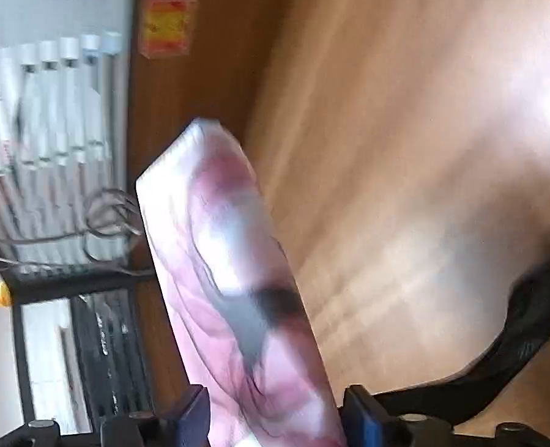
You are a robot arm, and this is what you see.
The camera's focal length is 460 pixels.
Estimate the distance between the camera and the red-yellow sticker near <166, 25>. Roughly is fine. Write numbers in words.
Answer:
thirty-eight centimetres
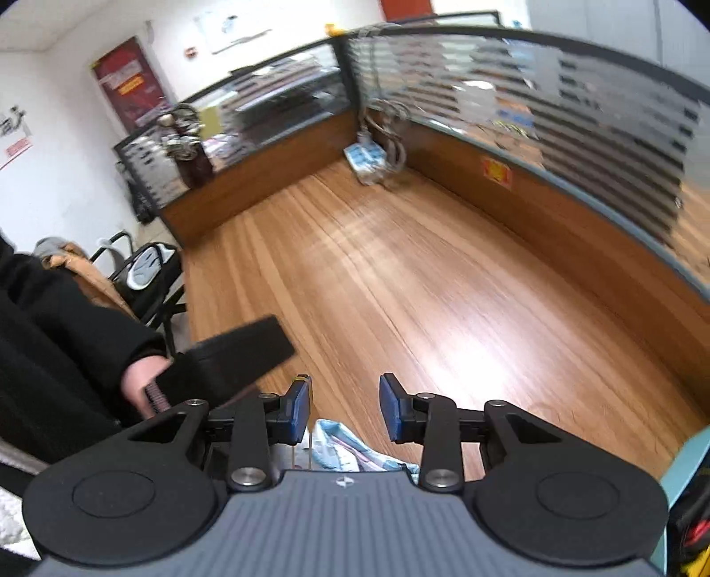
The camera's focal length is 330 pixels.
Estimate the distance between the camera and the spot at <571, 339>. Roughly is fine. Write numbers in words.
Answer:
thirty-nine centimetres
